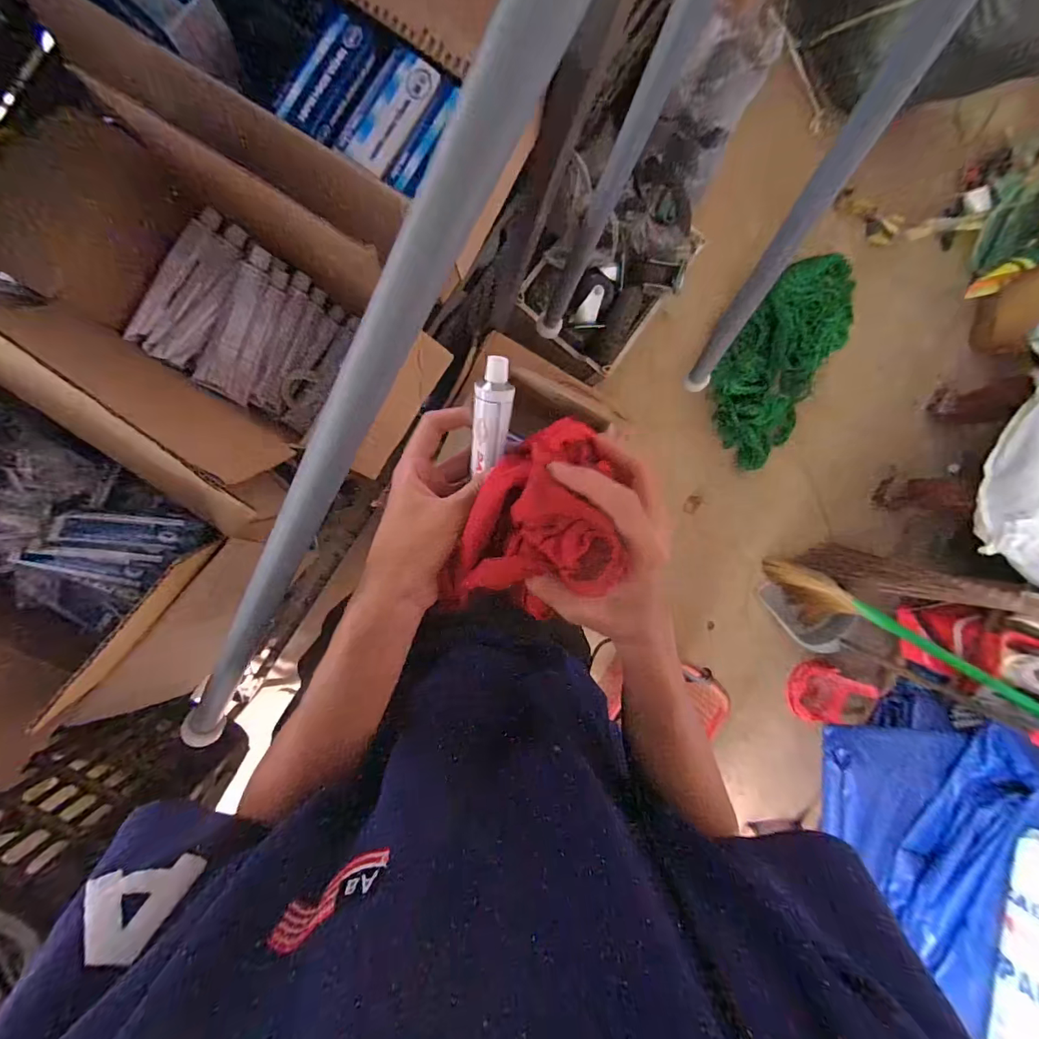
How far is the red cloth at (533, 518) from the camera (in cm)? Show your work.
Edge pixels: (544, 428), (544, 618)
Real size: about 11.4 cm
Size in pixels = 618 - 428 = 190 px
Focal length: about 460 px
Depth = focal length * real size / size in pixels = 460 * 11.4 / 190 = 27.6 cm
